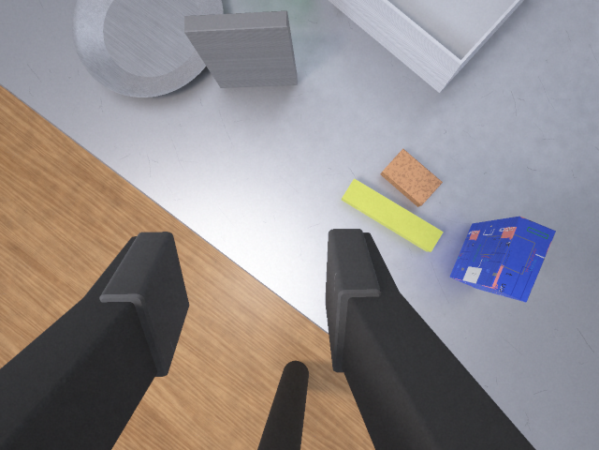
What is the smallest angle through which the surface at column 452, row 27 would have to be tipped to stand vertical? 90°
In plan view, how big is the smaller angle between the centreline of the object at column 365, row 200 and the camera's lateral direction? 32°
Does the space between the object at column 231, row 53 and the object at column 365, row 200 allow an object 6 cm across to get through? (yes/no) yes
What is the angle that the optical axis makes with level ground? 85°
